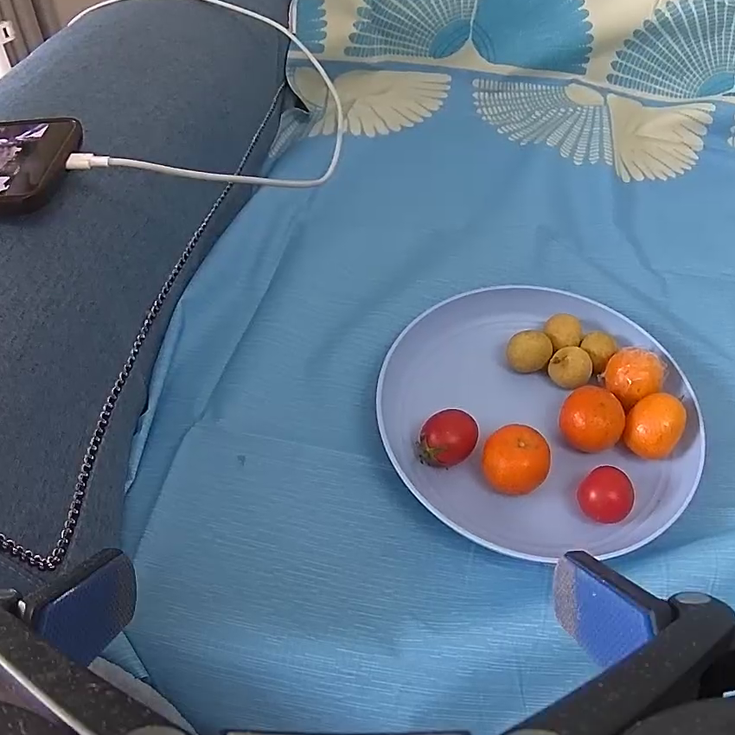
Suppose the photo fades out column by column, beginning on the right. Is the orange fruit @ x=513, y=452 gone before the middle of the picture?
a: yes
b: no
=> a
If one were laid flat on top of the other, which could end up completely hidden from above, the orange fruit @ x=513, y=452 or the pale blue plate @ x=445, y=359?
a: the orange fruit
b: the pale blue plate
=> a
